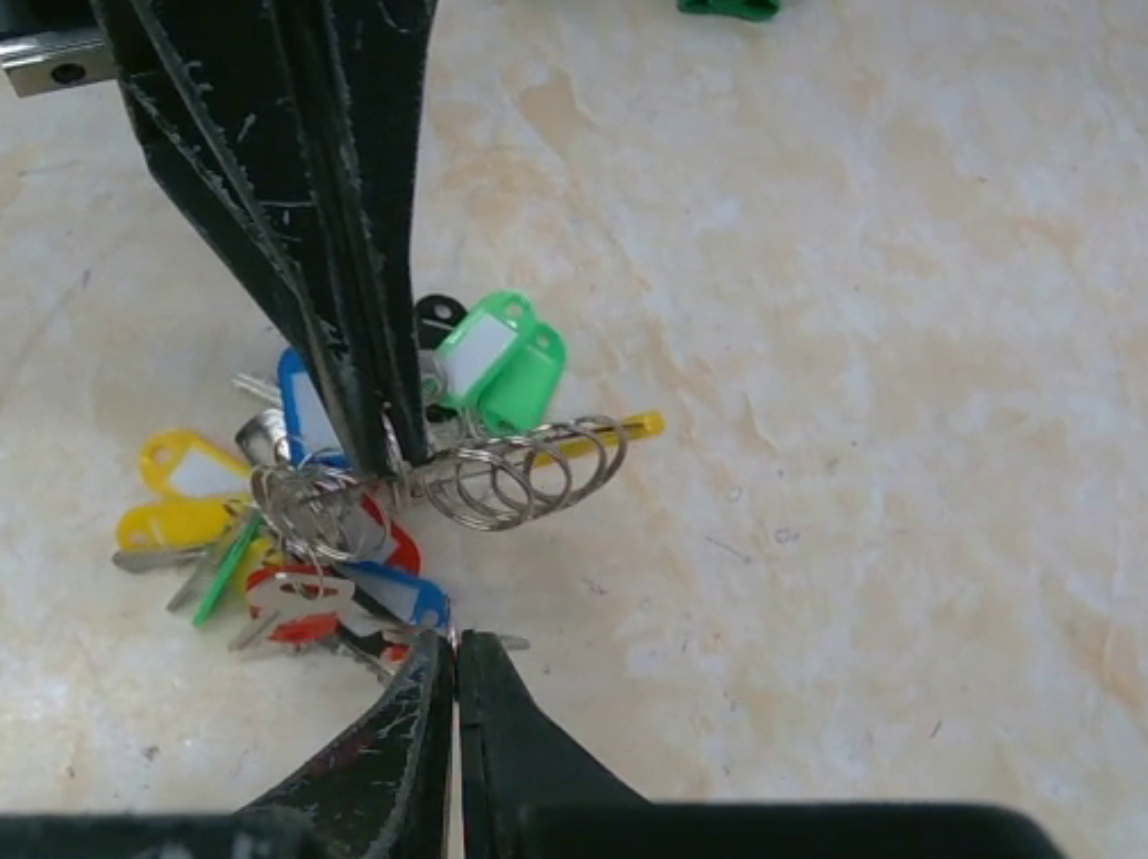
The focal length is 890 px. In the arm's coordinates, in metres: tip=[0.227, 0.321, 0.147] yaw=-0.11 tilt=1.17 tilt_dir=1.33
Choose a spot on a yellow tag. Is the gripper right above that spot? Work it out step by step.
Yellow tag: at (180, 466)
Going straight down, the gripper lands at: (339, 715)
Gap right in the picture ≈ -0.054 m
Gap up in the picture ≈ 0.075 m
Picture right, in the arm's axes = (cos(yaw), sin(yaw)) = (cos(-0.11), sin(-0.11)) = (0.994, -0.110)
Picture up, in the arm's axes = (-sin(yaw), cos(yaw)) = (0.110, 0.994)
Move = gap right · picture right + gap up · picture up = -0.054 · (0.994, -0.110) + 0.075 · (0.110, 0.994) = (-0.045, 0.080) m
New position = tip + move = (0.227, 0.321) + (-0.045, 0.080) = (0.182, 0.401) m
Length of the move = √((-0.045)² + 0.080²) = 0.092 m
Lined up (within 0.02 m)? 0.092 ≥ 0.02, so no
